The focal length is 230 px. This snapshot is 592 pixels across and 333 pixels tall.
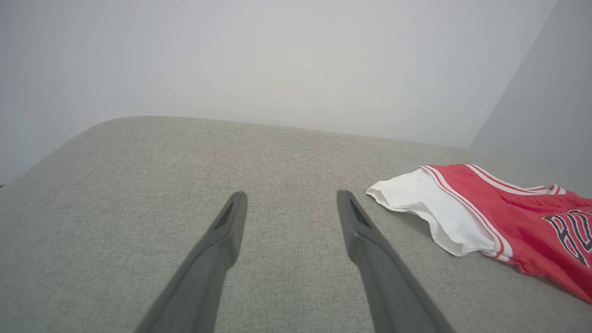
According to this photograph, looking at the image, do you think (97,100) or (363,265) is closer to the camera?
(363,265)

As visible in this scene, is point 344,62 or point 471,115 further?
point 471,115

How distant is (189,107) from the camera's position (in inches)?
24.33

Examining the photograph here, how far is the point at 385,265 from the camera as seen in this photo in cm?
6.7

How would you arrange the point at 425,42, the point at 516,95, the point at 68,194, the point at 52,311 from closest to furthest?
1. the point at 52,311
2. the point at 68,194
3. the point at 425,42
4. the point at 516,95

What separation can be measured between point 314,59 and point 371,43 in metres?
0.143

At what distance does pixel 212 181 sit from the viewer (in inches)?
10.83

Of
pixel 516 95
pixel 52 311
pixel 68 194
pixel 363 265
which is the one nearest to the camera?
pixel 363 265

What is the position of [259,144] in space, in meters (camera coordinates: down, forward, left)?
(-0.051, 0.363, 0.058)

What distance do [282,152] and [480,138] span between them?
73.9 cm

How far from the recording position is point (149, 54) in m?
0.533

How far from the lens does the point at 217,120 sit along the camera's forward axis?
44.3 cm

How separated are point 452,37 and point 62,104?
3.405 ft

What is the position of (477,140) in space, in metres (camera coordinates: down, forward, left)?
(-0.118, 0.730, -0.600)

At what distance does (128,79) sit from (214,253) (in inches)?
27.12

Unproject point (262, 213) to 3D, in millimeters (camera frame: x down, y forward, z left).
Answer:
(40, 242, 36)

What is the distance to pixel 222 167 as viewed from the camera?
0.980 feet

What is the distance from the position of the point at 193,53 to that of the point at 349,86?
39.9 centimetres

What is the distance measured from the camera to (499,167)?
1.365ft

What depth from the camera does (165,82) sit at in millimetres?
574

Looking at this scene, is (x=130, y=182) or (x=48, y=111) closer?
(x=130, y=182)

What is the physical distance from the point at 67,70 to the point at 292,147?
2.082ft

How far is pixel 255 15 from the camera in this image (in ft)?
1.633
